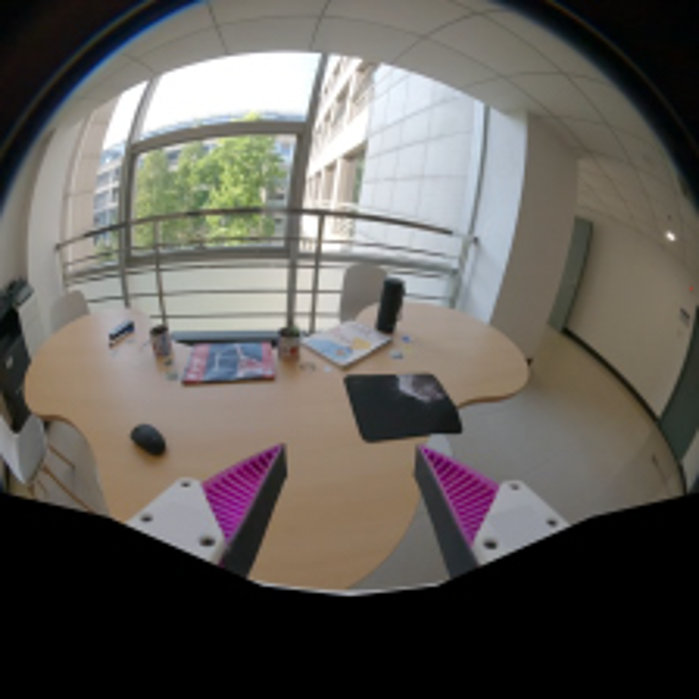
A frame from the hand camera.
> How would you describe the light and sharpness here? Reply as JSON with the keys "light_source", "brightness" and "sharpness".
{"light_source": "mostly daylight from a large window", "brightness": "bright", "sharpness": "slightly soft, low resolution"}
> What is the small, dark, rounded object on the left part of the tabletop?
A computer mouse
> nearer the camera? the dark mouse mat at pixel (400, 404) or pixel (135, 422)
pixel (135, 422)
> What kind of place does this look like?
An office or meeting room
